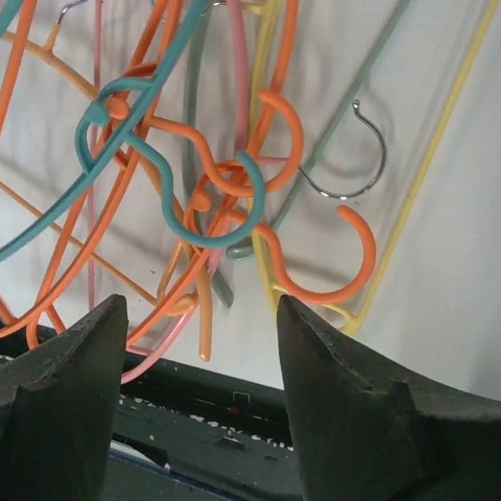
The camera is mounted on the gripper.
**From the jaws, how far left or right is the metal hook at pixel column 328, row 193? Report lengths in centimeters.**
Probably 7.6 cm right.

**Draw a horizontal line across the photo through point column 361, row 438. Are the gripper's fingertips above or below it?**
In the photo, the gripper's fingertips are above point column 361, row 438.

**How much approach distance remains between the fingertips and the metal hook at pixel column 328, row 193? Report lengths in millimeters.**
The metal hook at pixel column 328, row 193 is 121 mm ahead.

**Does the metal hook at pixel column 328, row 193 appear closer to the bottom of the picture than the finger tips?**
No.

